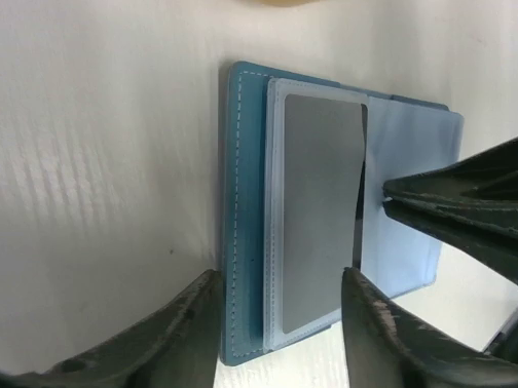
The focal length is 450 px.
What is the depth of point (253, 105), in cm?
14.7
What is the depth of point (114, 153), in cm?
12.3
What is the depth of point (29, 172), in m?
0.11
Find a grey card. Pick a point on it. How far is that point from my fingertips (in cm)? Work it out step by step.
Where the fingertips would meet: at (279, 278), depth ≈ 14.9 cm
Grey card: at (325, 147), depth ≈ 17.5 cm
Forward = object depth − fingertip depth = 17.5 − 14.9 = 2.6 cm
Right of the fingertips ≈ 1.7 cm
Down from the fingertips ≈ -4.8 cm
Distance = √(forward² + right² + down²) = √(2.6² + 1.7² + (-4.8)²) = 5.7 cm
